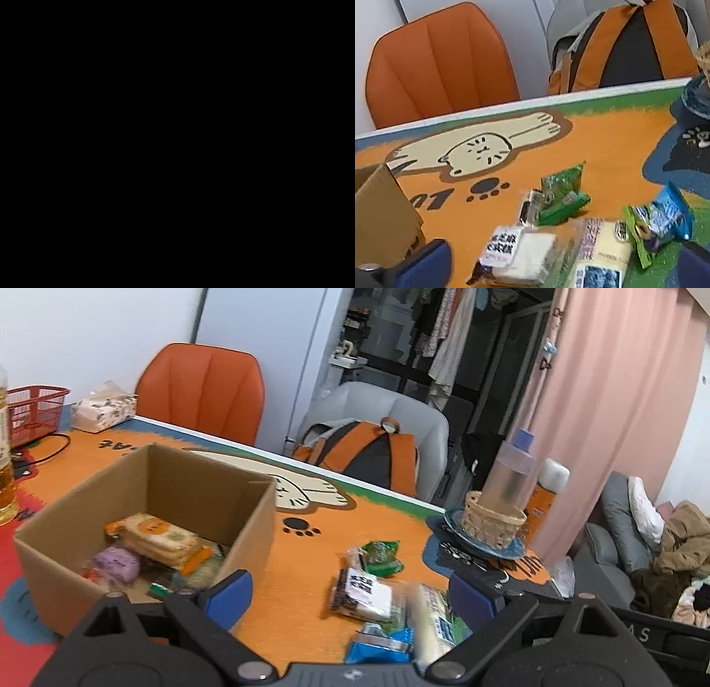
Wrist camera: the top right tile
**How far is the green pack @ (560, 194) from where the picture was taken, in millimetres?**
About 368 millimetres.

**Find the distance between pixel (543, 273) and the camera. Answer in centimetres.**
Approximately 30.4 centimetres.

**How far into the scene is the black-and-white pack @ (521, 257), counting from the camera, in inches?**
Estimated at 12.5 inches.

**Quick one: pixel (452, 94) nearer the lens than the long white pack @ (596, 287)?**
No

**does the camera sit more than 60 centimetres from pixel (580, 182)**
No

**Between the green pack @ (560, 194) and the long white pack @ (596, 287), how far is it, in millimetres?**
approx 122 millimetres

